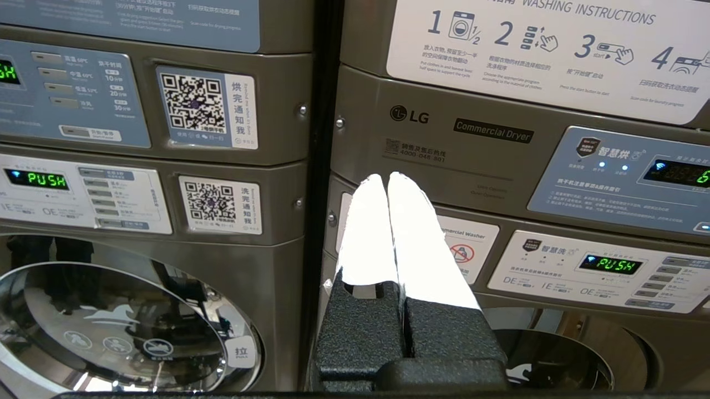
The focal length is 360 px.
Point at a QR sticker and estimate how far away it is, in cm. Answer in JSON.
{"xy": [193, 96], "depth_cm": 37.9}
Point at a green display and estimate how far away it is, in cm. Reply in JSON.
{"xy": [622, 266], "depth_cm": 44.3}
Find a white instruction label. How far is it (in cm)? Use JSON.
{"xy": [220, 201], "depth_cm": 46.4}
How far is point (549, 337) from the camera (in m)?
0.559
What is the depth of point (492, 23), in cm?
29.8
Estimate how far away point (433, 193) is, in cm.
40.7
